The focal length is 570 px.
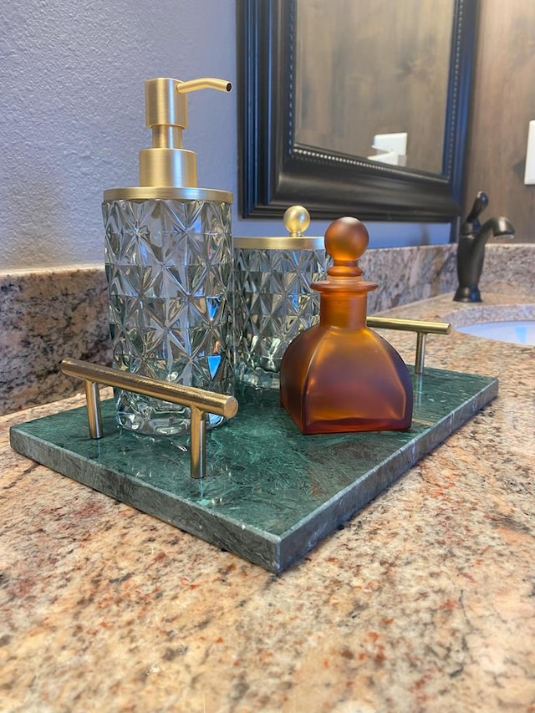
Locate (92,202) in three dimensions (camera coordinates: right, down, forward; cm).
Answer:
(-16, -14, 51)

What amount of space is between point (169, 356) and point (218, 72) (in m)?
0.39

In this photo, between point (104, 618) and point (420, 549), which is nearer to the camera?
point (104, 618)

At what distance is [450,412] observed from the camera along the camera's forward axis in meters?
0.42

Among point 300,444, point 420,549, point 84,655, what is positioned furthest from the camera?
point 300,444

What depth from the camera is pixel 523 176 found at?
1.26 meters

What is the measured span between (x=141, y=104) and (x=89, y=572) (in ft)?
1.42

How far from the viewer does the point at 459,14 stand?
1195 millimetres

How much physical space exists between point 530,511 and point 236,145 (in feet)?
1.70

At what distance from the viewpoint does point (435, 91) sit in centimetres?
118

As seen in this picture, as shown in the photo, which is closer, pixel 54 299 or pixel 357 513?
pixel 357 513

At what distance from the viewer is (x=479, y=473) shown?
358mm

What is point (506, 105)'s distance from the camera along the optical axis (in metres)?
1.27

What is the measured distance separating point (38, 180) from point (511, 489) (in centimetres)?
42

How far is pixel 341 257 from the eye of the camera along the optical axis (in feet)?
1.25

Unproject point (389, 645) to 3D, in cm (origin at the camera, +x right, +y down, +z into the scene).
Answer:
(5, 11, 21)

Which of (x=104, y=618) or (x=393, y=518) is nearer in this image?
(x=104, y=618)

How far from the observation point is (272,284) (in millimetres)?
470

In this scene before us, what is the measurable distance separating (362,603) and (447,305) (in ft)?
2.95

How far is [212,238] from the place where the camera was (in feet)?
1.24

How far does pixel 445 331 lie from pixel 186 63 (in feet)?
1.22

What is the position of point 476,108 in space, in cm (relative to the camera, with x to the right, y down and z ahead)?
(48, -57, 130)

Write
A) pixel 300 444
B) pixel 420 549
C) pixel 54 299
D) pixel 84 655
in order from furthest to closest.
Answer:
pixel 54 299 → pixel 300 444 → pixel 420 549 → pixel 84 655
